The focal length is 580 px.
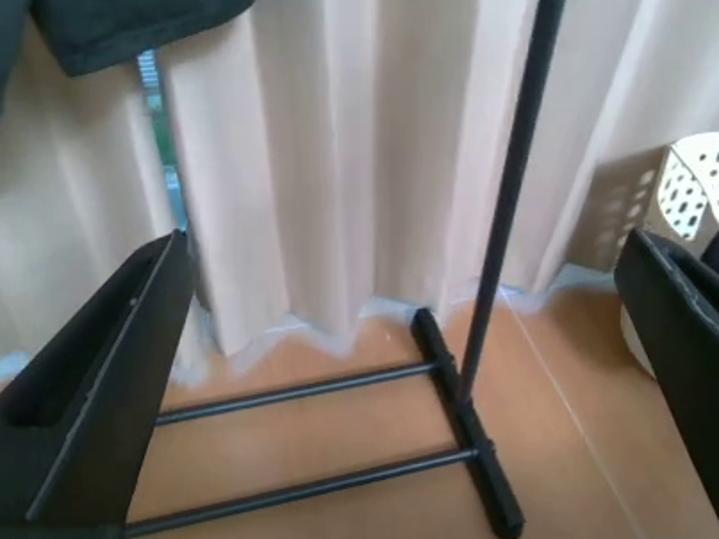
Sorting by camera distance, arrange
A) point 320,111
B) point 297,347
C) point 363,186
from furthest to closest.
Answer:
point 297,347
point 363,186
point 320,111

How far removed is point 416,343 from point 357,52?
1.690 feet

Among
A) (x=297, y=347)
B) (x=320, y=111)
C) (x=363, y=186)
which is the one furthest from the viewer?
(x=297, y=347)

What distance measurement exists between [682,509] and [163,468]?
744 mm

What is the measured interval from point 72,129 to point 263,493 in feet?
1.760

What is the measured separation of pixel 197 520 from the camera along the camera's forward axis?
2.584 ft

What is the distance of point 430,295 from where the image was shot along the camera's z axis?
1015 millimetres

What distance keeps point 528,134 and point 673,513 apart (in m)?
0.596

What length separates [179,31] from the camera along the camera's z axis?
0.507 meters

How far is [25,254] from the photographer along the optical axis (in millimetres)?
748

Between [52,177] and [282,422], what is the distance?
1.559 ft

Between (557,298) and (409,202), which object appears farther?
(557,298)

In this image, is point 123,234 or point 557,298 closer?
point 123,234

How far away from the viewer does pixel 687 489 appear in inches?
32.92

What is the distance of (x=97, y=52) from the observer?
45.5 centimetres

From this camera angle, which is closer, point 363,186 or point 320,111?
point 320,111

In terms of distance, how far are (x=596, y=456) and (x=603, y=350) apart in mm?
217

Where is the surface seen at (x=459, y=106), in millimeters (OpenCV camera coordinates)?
(130, -213, 760)

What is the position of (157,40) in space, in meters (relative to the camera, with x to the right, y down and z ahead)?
(-0.169, -0.192, 0.491)

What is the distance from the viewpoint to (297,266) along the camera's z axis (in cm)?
93.5

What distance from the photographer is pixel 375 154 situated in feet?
2.830

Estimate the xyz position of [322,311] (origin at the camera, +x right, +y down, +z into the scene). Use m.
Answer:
(-0.062, 0.068, 0.977)

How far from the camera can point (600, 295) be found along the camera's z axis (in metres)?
1.125
